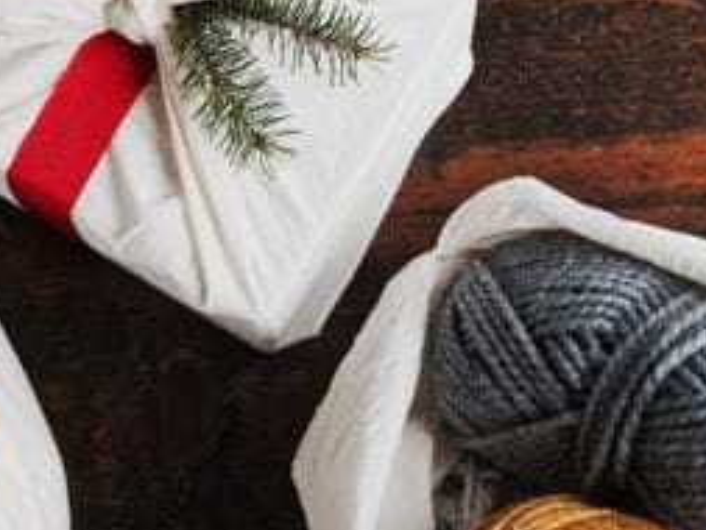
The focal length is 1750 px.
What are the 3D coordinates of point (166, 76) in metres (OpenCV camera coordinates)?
(-0.09, -0.09, 0.83)

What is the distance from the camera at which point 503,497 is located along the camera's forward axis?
0.84 meters

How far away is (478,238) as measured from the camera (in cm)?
82

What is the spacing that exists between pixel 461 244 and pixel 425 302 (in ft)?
0.11

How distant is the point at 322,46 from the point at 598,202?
0.19m

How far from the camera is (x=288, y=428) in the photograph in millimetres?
912

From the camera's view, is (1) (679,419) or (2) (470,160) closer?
(1) (679,419)

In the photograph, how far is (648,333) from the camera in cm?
76

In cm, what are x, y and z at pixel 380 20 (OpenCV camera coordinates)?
(1, -12, 86)

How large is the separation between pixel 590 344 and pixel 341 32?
0.19 metres

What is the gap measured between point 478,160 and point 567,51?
0.08 metres

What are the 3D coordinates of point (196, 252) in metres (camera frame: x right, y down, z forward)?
(-0.07, -0.01, 0.83)

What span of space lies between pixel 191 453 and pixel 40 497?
0.38ft

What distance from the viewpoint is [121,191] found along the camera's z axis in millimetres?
834

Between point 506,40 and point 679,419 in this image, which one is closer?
point 679,419

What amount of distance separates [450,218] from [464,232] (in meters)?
0.04

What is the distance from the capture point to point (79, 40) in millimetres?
835

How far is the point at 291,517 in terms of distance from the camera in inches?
35.7

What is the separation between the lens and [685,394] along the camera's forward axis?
0.75 metres

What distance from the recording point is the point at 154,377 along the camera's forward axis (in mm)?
914

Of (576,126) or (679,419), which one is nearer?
(679,419)
